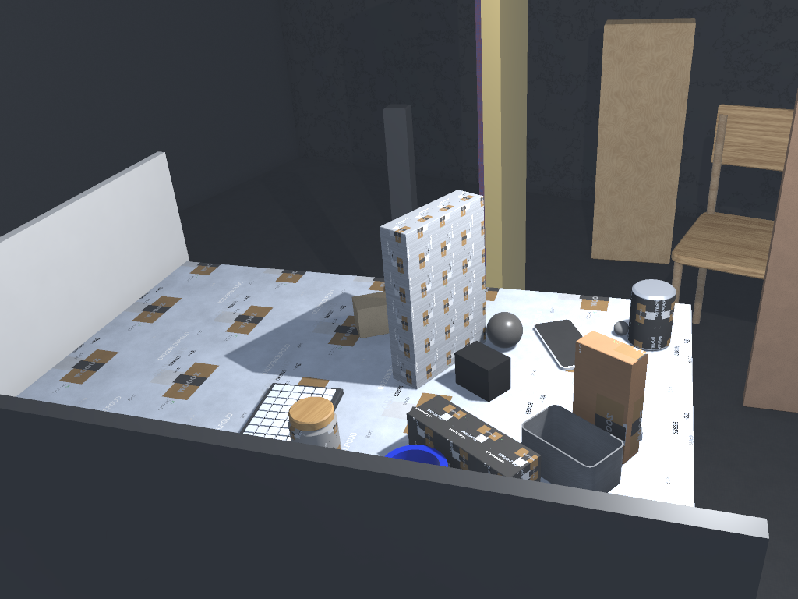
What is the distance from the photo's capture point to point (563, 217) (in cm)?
396.1

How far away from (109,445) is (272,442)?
0.569 ft

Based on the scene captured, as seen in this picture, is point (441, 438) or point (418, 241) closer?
point (441, 438)

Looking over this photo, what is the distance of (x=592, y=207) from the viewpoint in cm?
405.3

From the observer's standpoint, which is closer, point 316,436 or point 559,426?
point 316,436

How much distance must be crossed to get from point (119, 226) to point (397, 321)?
700 mm

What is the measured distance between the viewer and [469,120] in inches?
170.63

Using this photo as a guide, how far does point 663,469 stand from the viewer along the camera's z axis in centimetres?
108.4

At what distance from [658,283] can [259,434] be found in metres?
0.736

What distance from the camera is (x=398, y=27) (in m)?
4.331

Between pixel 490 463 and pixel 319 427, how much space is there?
23.5 centimetres

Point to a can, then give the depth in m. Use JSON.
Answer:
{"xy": [651, 314], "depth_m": 1.312}

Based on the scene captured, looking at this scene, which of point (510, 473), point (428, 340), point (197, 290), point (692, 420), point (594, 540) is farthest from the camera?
point (197, 290)

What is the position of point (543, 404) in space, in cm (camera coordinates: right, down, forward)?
(23.6, 17.1, 123.7)

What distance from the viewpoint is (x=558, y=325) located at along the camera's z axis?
143.4 centimetres

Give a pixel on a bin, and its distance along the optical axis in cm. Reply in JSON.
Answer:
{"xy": [576, 444], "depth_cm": 112.0}

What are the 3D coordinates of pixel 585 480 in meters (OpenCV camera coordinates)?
(0.250, 0.243, 1.013)

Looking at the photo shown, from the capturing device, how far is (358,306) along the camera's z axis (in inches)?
56.69

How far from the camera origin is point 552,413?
1.129 m
